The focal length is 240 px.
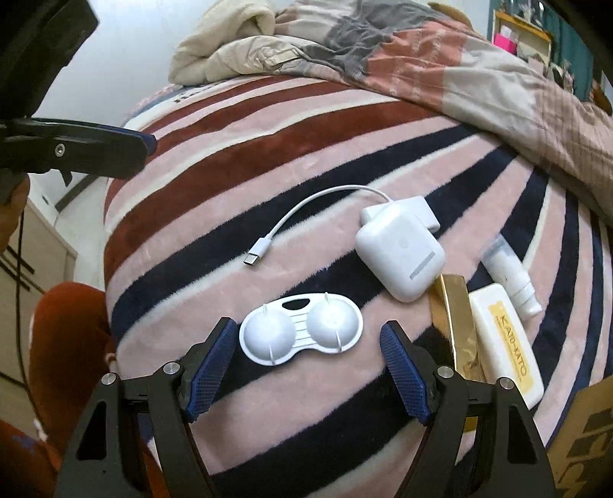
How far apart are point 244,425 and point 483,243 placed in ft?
0.635

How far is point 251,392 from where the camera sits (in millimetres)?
102

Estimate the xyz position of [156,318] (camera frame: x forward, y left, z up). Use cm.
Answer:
(12.3, 9.3, -3.6)

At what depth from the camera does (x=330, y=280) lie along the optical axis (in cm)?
13.4

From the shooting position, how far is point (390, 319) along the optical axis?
11.9 cm

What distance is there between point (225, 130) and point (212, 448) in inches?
12.44

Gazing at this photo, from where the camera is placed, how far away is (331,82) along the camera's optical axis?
361 millimetres

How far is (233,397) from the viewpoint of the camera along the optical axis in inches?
3.94

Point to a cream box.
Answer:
[506,347]

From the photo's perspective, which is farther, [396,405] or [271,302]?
[271,302]

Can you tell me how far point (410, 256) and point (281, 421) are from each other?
107 millimetres

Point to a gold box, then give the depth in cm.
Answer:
(458, 322), 9.9 cm

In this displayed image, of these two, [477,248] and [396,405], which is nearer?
[396,405]

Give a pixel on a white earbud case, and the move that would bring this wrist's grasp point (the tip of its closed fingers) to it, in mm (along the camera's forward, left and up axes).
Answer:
(400,256), offset (-11, -49, 39)

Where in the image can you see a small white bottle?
(512, 274)

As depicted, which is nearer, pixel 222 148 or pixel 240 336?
pixel 240 336

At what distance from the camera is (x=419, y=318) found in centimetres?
11.8

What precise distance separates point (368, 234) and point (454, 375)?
0.083m

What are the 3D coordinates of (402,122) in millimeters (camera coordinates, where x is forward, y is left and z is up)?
(250, -125, 180)

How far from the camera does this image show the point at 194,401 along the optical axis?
6.0 cm

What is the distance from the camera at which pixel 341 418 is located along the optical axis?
0.303 ft
